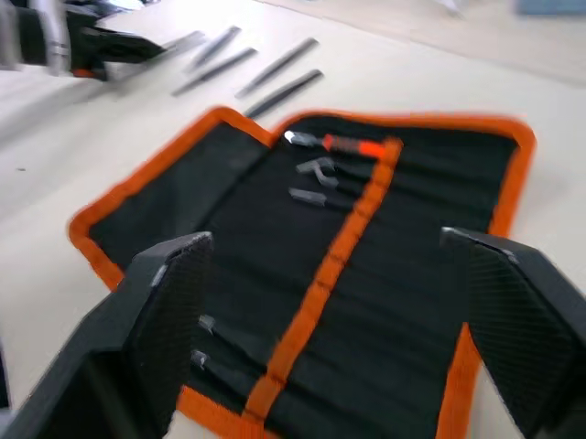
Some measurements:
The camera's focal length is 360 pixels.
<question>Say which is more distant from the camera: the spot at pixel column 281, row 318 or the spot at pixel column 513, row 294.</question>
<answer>The spot at pixel column 281, row 318</answer>
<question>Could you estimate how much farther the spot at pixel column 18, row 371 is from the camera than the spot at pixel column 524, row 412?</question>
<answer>~10.7 cm</answer>
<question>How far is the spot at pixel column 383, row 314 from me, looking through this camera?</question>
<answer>~16.3 cm</answer>
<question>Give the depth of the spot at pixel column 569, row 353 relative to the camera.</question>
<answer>~5.8 cm</answer>
